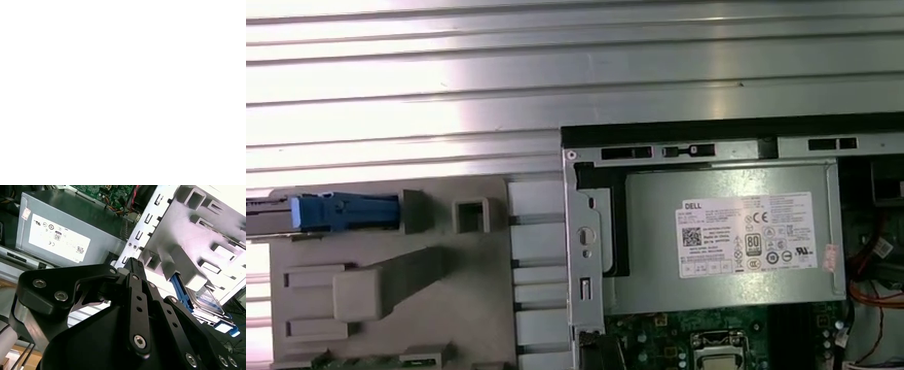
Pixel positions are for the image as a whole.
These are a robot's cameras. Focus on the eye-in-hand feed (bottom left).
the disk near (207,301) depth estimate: 30.6 centimetres.
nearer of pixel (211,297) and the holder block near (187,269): The holder block near (187,269).
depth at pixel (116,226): 24.7 centimetres.
